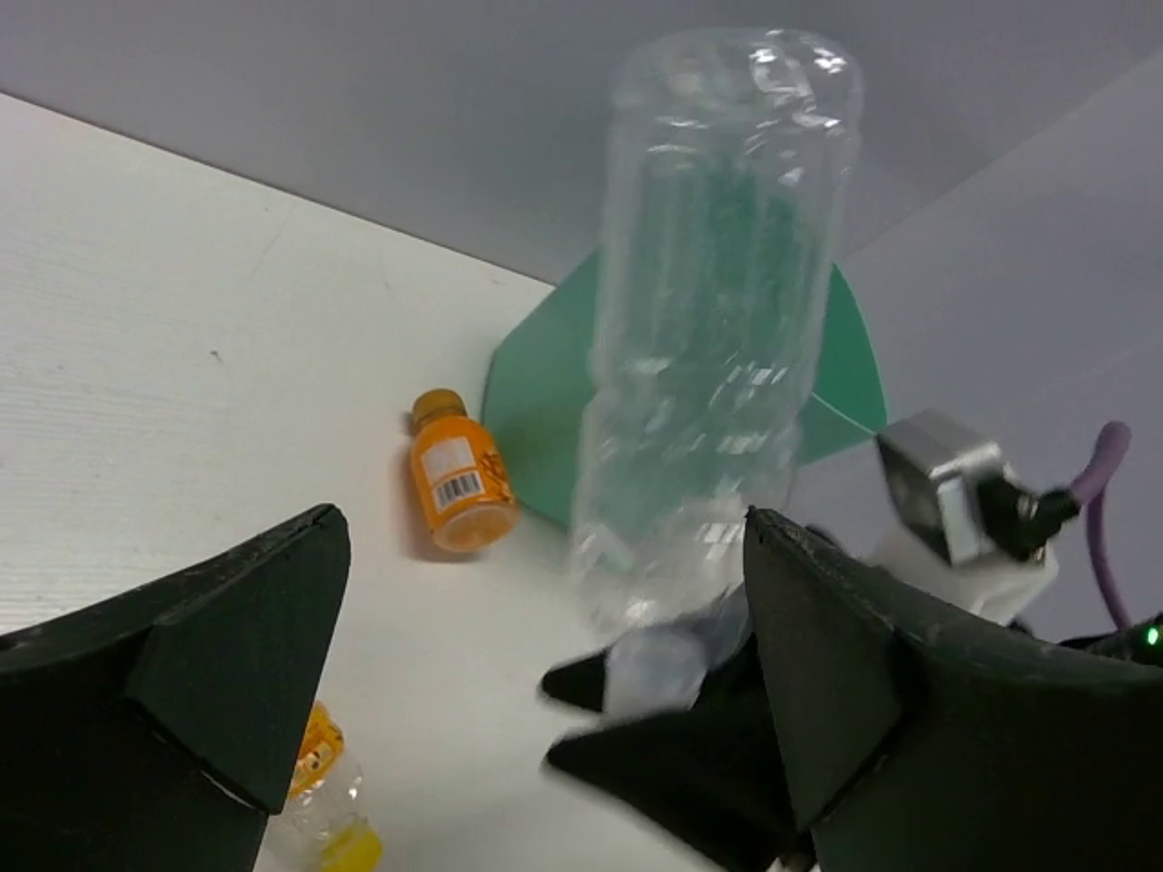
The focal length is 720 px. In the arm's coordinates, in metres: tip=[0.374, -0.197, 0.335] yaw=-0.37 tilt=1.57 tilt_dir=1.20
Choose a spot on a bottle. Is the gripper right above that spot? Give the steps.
Bottle: at (458, 471)
Where the gripper would land: (111, 790)
Error right in the picture ≈ 0.121 m
Error up in the picture ≈ 0.208 m
Picture right, in the arm's axes = (cos(yaw), sin(yaw)) = (cos(-0.37), sin(-0.37)) = (0.932, -0.362)
Picture up, in the arm's axes = (-sin(yaw), cos(yaw)) = (0.362, 0.932)
Move = error right × picture right + error up × picture up = 0.121 × (0.932, -0.362) + 0.208 × (0.362, 0.932) = (0.188, 0.150) m
Target = tip + move = (0.374, -0.197) + (0.188, 0.150) = (0.562, -0.047) m
Length of the move = √(0.188² + 0.150²) = 0.241 m
Lined up (within 0.02 m)? 0.241 ≥ 0.02, so no
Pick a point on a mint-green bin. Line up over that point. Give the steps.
Mint-green bin: at (538, 389)
Where the gripper would land: (111, 790)
Error right in the picture ≈ 0.167 m
Error up in the picture ≈ 0.295 m
Picture right, in the arm's axes = (cos(yaw), sin(yaw)) = (cos(-0.37), sin(-0.37)) = (0.932, -0.362)
Picture up, in the arm's axes = (-sin(yaw), cos(yaw)) = (0.362, 0.932)
Move = error right × picture right + error up × picture up = 0.167 × (0.932, -0.362) + 0.295 × (0.362, 0.932) = (0.262, 0.214) m
Target = tip + move = (0.374, -0.197) + (0.262, 0.214) = (0.636, 0.017) m
Length of the move = √(0.262² + 0.214²) = 0.338 m
Lined up before moving (within 0.02 m)? 0.338 ≥ 0.02, so no
